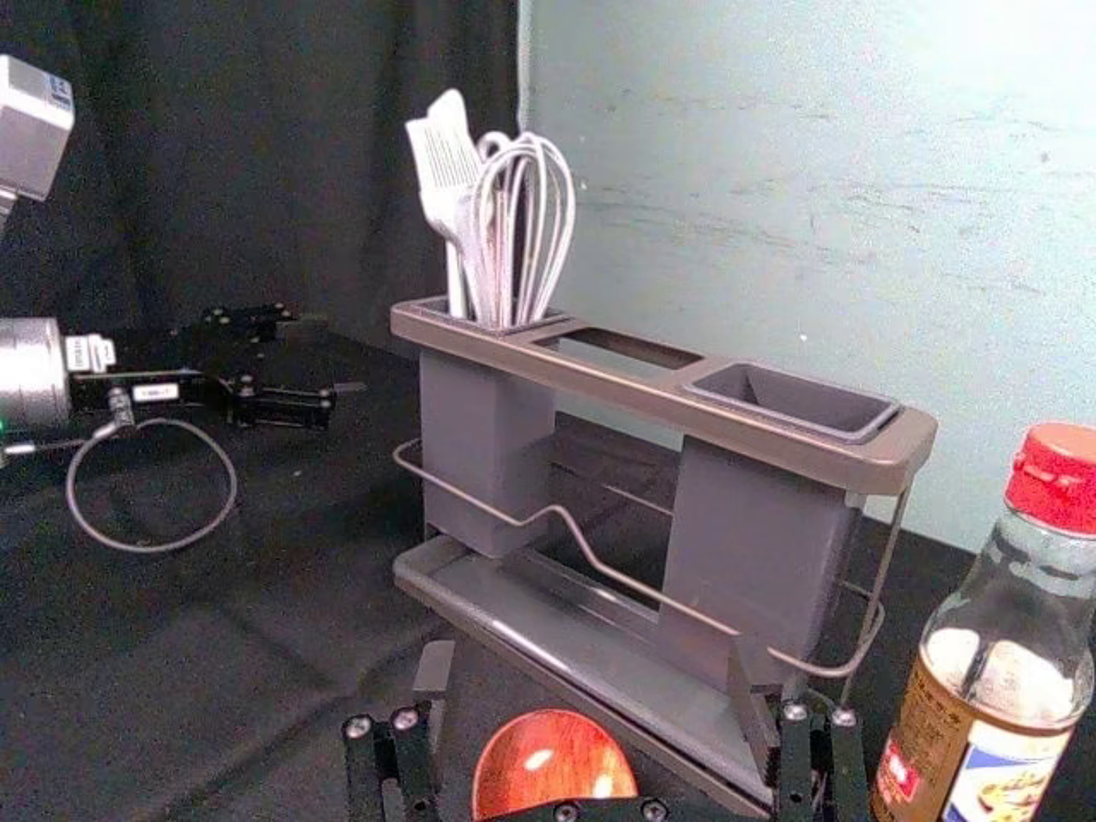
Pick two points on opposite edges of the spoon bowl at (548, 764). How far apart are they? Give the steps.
Real span ≈ 5.6 cm
Edges: (474, 771), (621, 747)
Span in the image = √((621 - 474)² + (771 - 747)²) = 149 px
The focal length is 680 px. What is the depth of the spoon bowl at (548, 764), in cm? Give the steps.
Depth = focal length · real span / span in the image = 680 · 5.6 / 149 = 25.6 cm
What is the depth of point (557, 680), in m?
0.310
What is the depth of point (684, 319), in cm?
85.6
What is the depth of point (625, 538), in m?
0.445
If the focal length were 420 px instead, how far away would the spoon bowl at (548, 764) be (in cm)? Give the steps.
Depth = focal length · real span / span in the image = 420 · 5.6 / 149 = 15.8 cm
